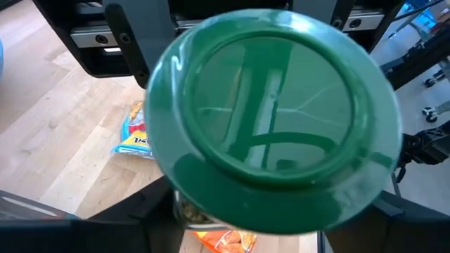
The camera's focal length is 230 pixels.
Which way, and how far, should the hand shift sideways to be centered on the green lid located at (274,119)? -> Right: 0.002 m.
